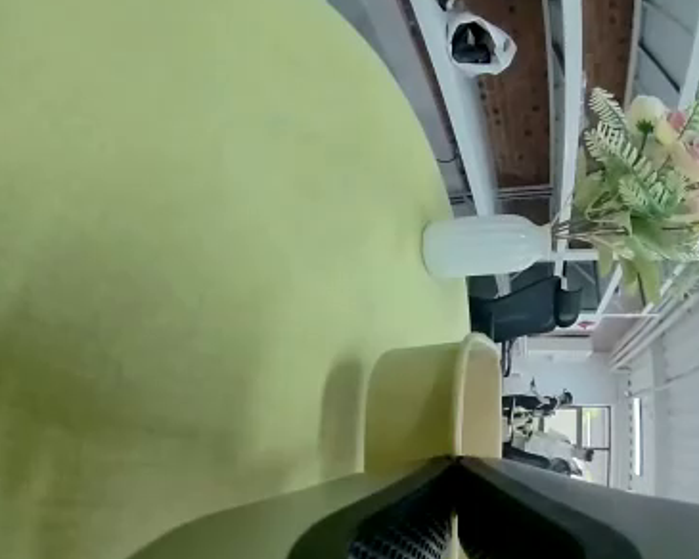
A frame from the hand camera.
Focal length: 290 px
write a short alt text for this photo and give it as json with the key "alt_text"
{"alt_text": "a sideways view of a round yellow-green tabletop with a vase of flowers and a yellow cup-like container, with a gripper at the edge"}

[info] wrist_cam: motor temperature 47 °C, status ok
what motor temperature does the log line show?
47 °c

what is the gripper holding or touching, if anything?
its fingertips look to be at the rim of the yellow cup-like container.

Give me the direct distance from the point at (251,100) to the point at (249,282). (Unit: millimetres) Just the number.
88

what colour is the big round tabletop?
it's a yellowish green.

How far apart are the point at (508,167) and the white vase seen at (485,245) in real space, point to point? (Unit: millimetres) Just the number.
2039

